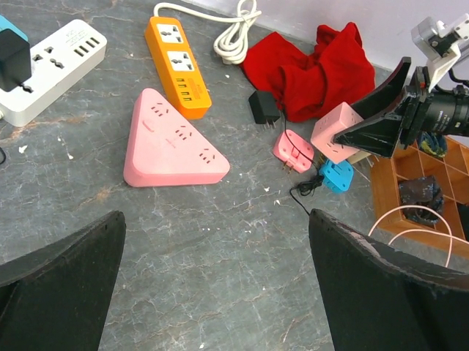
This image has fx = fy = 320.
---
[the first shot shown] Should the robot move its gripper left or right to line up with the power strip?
left
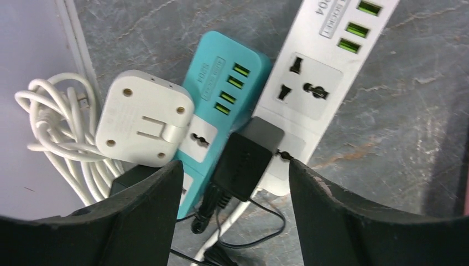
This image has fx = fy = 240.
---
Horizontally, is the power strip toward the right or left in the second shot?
right
